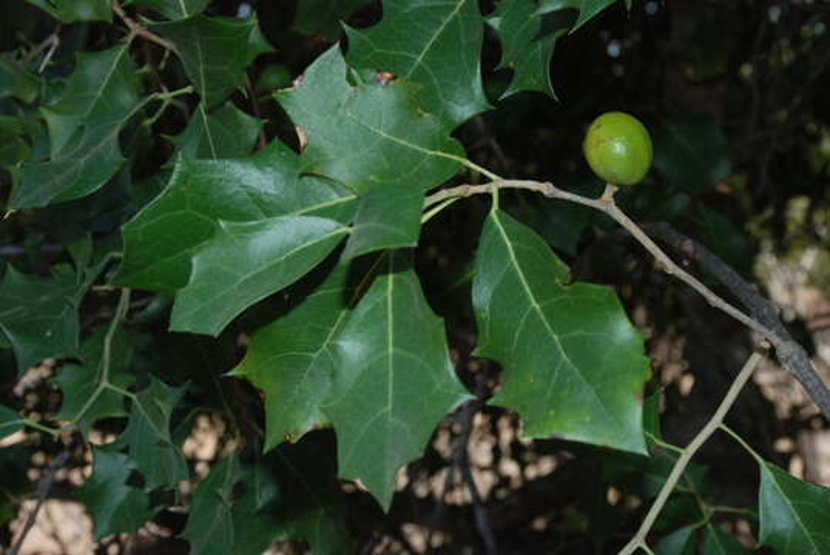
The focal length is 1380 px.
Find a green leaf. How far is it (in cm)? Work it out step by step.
Position in the image: (389, 381)
Endpoints: (380, 501), (404, 261)
Size in pixels = √((404 − 380)² + (501 − 261)²) = 241 px
Physical size ≈ 6.0 cm
Distance = focal length × physical size / size in pixels = 1380 × 6.0 / 241 = 34.4 cm
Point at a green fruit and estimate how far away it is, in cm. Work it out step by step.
Position in the image: (617, 148)
Endpoints: (600, 116), (636, 182)
Size in pixels = √((636 − 600)² + (182 − 116)²) = 75 px
Physical size ≈ 2.0 cm
Distance = focal length × physical size / size in pixels = 1380 × 2.0 / 75 = 36.8 cm
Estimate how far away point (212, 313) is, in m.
0.34
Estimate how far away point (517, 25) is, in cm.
40.2
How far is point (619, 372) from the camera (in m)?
0.34
